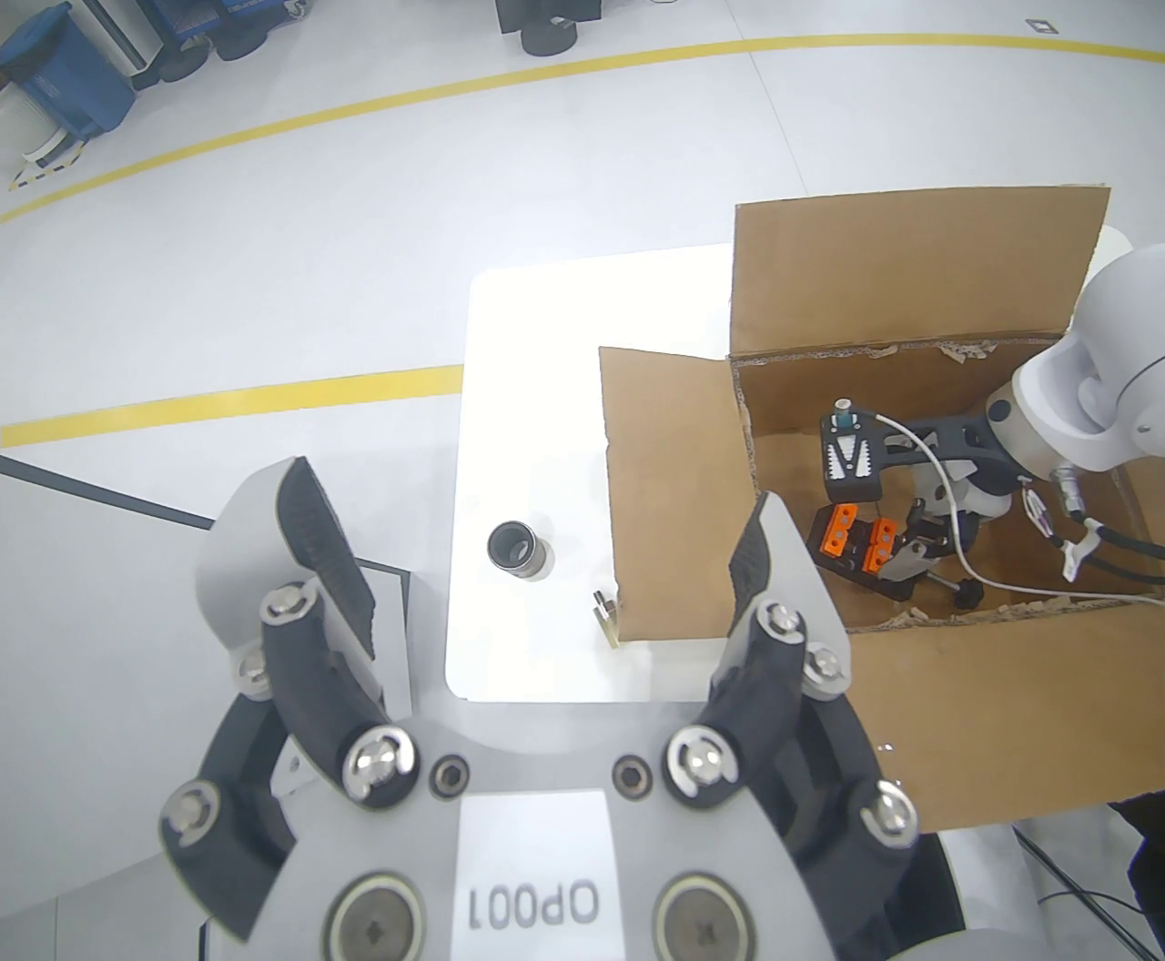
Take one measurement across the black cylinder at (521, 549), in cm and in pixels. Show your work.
Real size: about 4.7 cm
Endpoints: (504, 569), (536, 534)
Apparent size = sqrt((536 - 504)^2 + (569 - 534)^2) = 47 px
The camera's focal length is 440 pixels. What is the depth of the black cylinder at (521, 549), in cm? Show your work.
Depth = focal length * real size / apparent size = 440 * 4.7 / 47 = 44.0 cm
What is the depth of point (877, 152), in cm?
143.1
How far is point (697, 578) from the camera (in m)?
0.31
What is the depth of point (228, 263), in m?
1.61
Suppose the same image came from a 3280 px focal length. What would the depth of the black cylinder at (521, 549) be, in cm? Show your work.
Depth = focal length * real size / apparent size = 3280 * 4.7 / 47 = 328.0 cm
